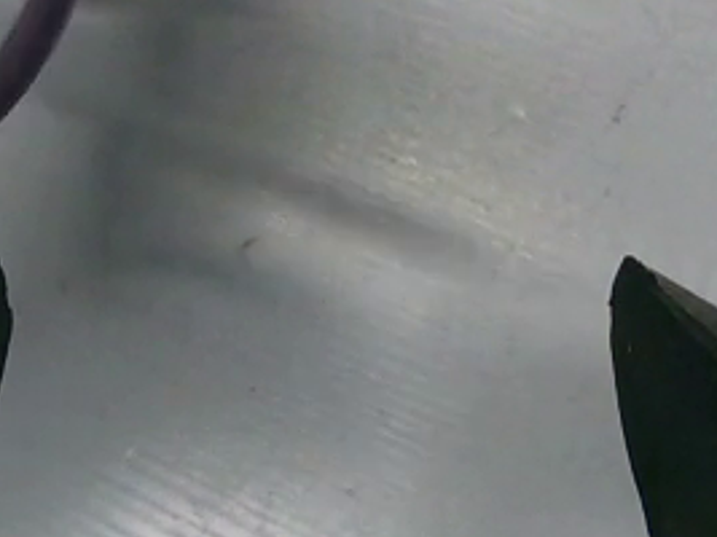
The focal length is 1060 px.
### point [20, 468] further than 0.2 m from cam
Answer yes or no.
yes

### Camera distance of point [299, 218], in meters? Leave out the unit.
0.297

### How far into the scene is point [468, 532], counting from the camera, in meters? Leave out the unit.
0.270

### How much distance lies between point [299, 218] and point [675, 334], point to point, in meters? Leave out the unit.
0.185

